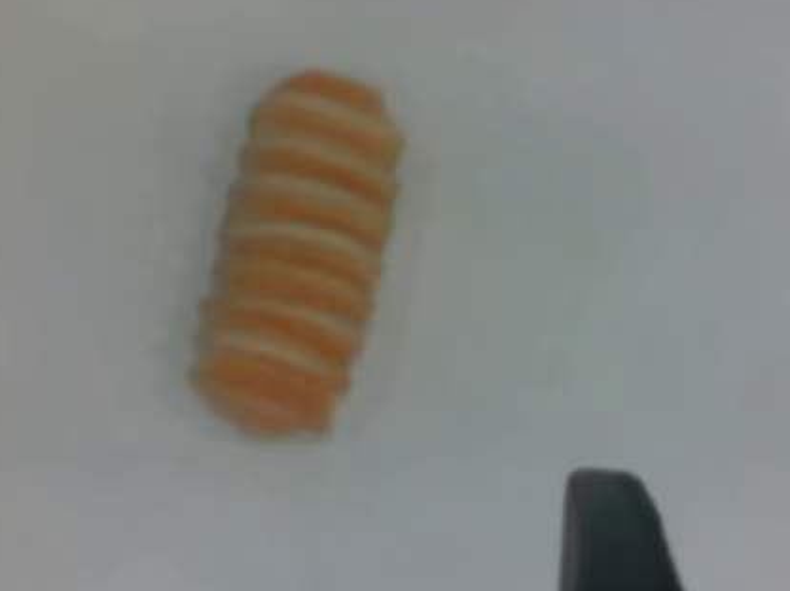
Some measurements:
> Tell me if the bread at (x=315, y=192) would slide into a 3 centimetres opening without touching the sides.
no
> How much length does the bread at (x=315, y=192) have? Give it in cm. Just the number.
14.3
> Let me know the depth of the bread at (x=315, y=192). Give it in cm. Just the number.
42.5
